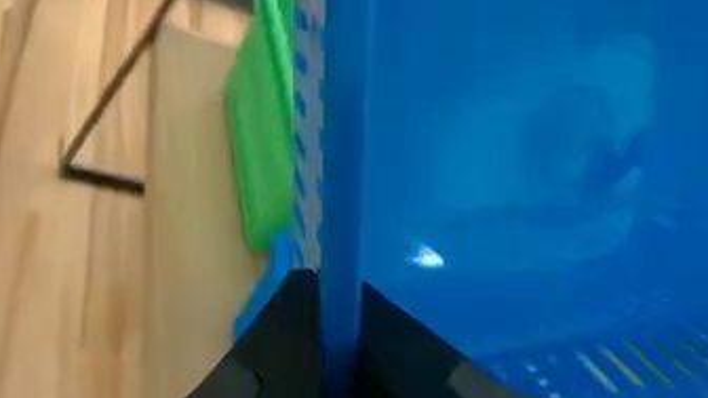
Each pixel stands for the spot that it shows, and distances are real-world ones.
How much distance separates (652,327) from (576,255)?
3.5cm

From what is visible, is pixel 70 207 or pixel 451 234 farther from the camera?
pixel 70 207

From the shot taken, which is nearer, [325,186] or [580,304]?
[325,186]

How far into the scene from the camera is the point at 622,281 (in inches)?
8.03

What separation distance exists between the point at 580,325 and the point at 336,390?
135 millimetres

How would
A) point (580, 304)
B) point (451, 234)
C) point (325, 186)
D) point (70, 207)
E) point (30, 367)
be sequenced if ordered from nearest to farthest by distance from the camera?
point (325, 186), point (451, 234), point (580, 304), point (30, 367), point (70, 207)

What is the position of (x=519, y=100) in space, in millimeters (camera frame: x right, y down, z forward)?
(41, -25, 178)

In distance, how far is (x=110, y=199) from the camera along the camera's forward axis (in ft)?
1.404

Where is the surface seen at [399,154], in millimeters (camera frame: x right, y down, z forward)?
(10, -11, 169)

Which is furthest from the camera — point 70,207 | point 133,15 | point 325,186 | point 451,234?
point 133,15

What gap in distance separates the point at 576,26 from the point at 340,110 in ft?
0.397

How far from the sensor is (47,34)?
0.455 meters

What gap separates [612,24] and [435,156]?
0.057 metres

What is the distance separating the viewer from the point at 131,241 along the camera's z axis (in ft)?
1.389

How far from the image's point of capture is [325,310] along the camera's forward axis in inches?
3.28

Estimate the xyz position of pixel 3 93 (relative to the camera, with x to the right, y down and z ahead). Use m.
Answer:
(-0.224, -0.067, 0.413)

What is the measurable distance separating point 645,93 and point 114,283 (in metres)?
0.316

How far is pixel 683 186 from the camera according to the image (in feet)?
0.665

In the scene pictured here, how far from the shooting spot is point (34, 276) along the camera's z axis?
1.224ft

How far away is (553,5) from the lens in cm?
17.4

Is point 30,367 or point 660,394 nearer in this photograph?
point 660,394

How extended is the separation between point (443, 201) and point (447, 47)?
38 mm

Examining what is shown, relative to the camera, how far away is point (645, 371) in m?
0.196
